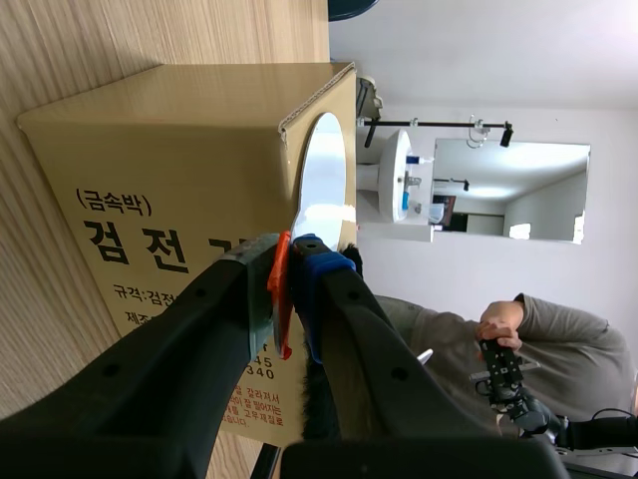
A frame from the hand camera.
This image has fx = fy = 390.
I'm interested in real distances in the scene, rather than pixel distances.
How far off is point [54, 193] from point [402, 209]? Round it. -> From point [402, 209] to point [54, 193] it is 231 centimetres.
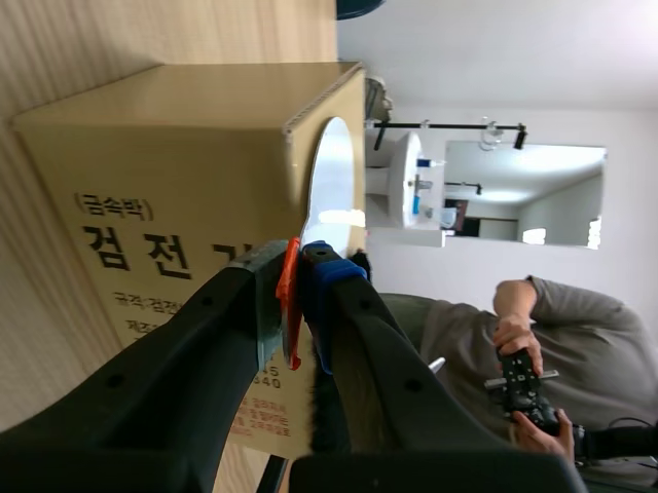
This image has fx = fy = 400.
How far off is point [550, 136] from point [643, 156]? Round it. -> From point [643, 156] to point [550, 136] it is 47 centimetres.
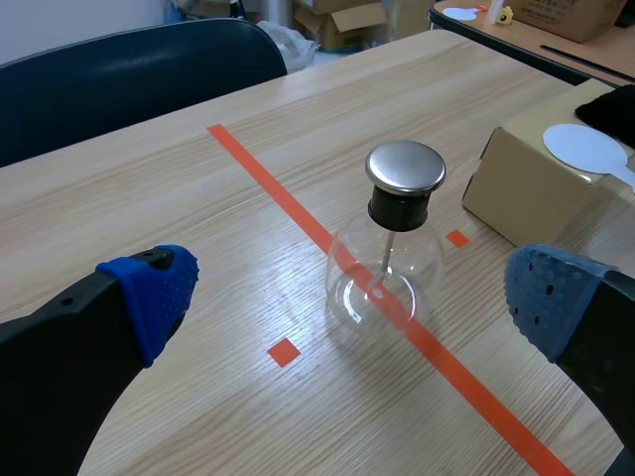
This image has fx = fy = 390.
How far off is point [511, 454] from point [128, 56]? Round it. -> From point [128, 56] to point [511, 454] it is 62 centimetres.
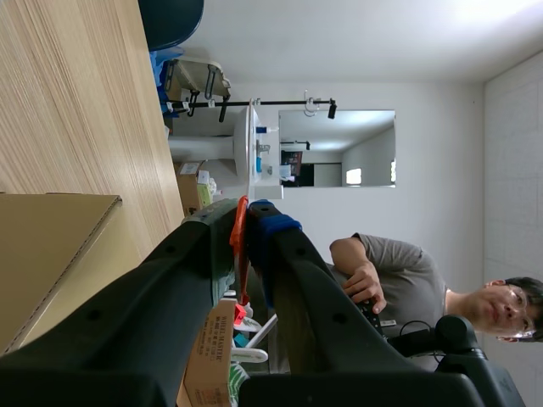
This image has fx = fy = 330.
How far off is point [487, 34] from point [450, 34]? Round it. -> From point [450, 34] to point [487, 34] it is 19 centimetres.
